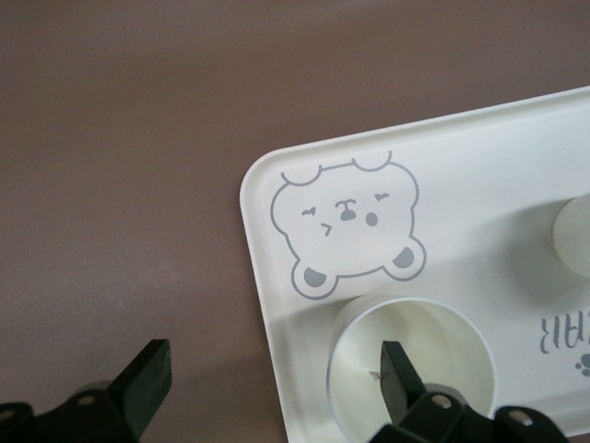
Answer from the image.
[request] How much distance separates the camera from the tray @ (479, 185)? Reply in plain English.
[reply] It's 24.7 centimeters away.
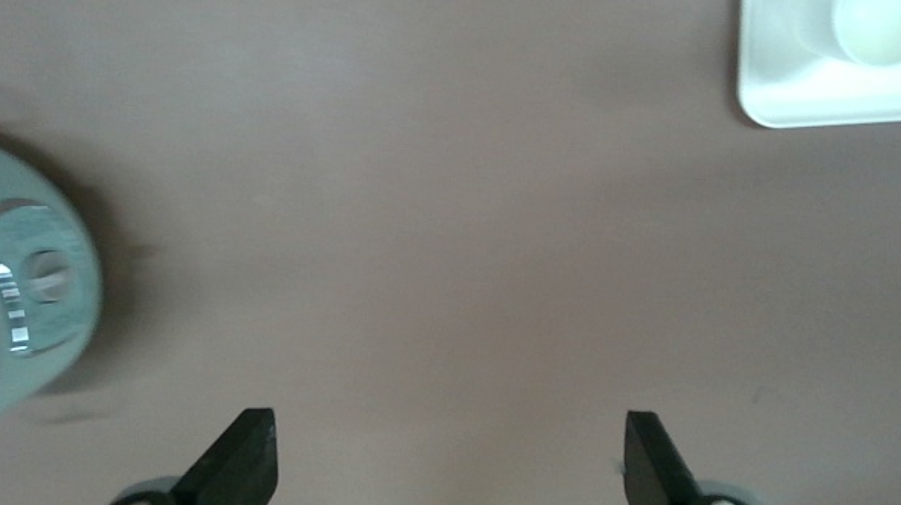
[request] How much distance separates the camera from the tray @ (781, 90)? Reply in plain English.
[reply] It's 48.8 centimeters away.
